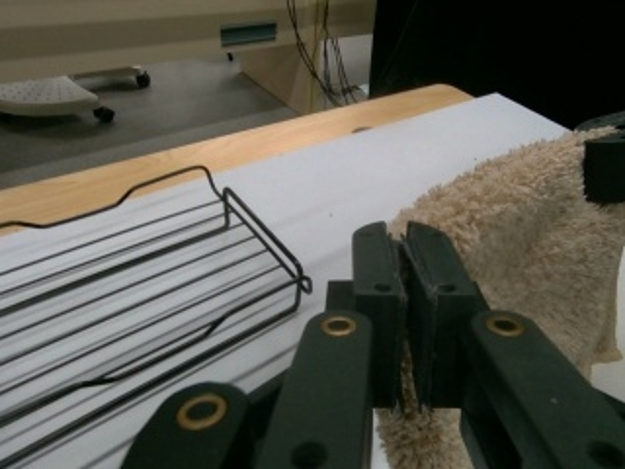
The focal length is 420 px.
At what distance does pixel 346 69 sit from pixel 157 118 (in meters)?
0.85

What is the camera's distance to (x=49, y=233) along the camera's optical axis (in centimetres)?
35.8

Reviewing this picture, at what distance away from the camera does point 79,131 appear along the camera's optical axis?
161.0 cm

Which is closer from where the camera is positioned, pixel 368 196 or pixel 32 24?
pixel 368 196

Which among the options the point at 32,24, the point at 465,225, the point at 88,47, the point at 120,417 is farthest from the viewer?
the point at 88,47

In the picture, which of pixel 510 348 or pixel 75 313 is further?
pixel 75 313

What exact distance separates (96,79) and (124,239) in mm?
1917

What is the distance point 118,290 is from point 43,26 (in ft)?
3.79

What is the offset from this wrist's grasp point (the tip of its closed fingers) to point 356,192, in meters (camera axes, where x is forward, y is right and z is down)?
(0.315, 0.024, -0.049)

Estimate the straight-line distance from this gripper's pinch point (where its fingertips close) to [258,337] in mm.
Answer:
201

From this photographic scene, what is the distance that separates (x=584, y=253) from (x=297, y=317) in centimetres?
20.3

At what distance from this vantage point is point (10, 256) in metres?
0.34

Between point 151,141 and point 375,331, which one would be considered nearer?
point 375,331

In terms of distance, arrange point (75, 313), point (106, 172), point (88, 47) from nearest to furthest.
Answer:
1. point (75, 313)
2. point (106, 172)
3. point (88, 47)

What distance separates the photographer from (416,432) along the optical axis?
89 millimetres

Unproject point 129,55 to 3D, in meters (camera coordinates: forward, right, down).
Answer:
(1.304, -0.538, -0.531)

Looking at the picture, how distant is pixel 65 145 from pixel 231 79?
84.0 cm

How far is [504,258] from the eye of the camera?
130 millimetres

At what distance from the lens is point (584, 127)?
142 mm

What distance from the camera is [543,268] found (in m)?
0.14

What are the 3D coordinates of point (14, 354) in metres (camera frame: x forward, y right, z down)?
(0.276, -0.181, 0.074)

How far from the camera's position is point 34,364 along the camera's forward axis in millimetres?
271

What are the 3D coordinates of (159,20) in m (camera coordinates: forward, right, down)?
(1.291, -0.450, -0.634)

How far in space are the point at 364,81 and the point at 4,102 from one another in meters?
1.43

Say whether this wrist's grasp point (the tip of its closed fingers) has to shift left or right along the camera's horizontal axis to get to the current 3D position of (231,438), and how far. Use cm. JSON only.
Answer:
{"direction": "left", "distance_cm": 3.1}

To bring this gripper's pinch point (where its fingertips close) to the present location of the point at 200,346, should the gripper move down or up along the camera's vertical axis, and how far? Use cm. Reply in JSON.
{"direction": "down", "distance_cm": 6.7}

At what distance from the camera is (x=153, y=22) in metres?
1.29
